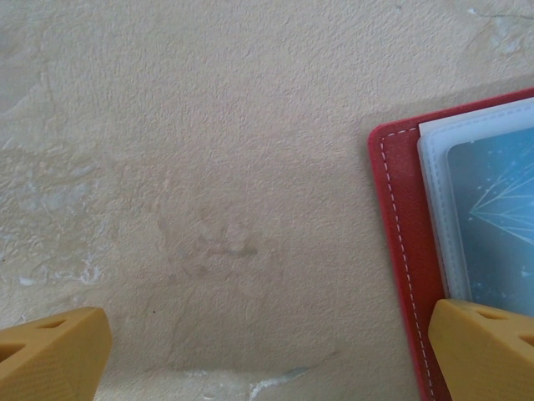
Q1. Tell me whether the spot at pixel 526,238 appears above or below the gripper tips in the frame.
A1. above

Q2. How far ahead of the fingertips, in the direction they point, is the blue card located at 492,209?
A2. 0.5 centimetres

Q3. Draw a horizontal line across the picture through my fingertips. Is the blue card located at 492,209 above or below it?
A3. above

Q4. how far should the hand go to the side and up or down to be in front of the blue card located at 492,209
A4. right: 5.9 centimetres, then up: 3.3 centimetres

